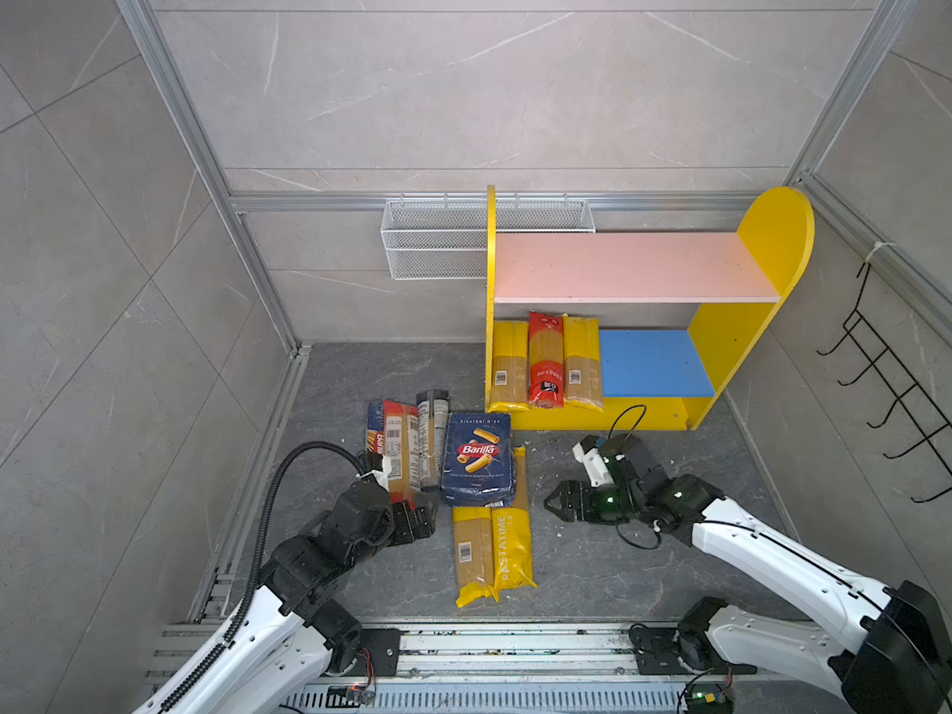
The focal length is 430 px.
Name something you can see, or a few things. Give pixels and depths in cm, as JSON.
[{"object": "yellow spaghetti pack top", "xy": [510, 341], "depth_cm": 99.7}, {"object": "aluminium base rail", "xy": [376, 666], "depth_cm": 73.4}]
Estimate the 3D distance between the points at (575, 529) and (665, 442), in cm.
31.6
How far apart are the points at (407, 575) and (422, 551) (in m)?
0.05
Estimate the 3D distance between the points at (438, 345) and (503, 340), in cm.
27.8
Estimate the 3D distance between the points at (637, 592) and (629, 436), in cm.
36.7
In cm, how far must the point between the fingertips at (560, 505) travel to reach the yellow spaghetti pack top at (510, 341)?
38.4
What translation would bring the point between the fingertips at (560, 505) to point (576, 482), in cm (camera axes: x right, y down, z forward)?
1.1, -6.3, -8.5
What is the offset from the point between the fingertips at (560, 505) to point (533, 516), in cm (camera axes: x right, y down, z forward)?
-3.6, 5.5, 11.1
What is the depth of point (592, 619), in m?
0.80
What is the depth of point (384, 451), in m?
0.95
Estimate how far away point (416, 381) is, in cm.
115.0
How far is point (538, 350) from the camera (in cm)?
98.0
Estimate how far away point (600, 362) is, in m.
0.98
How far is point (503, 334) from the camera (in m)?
1.02
